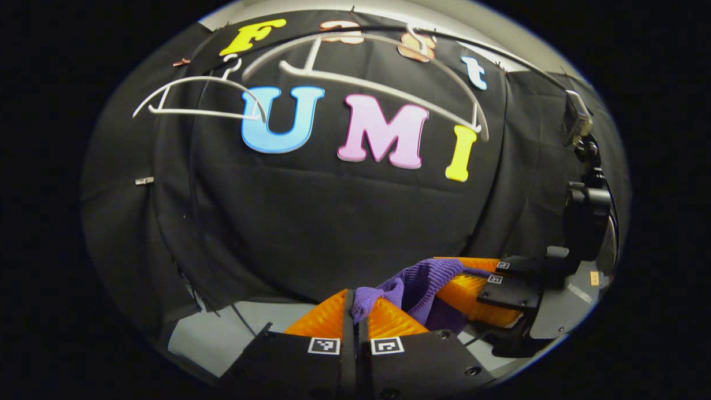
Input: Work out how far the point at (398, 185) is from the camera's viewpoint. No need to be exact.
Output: 73 cm, roughly.
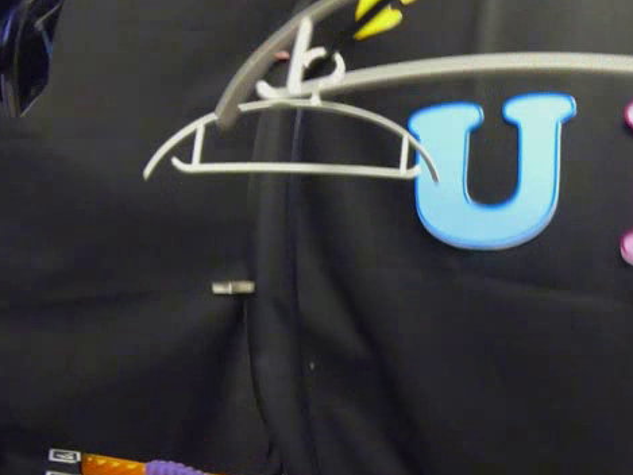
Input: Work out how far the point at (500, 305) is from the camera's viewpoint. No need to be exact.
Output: 67 cm, roughly.
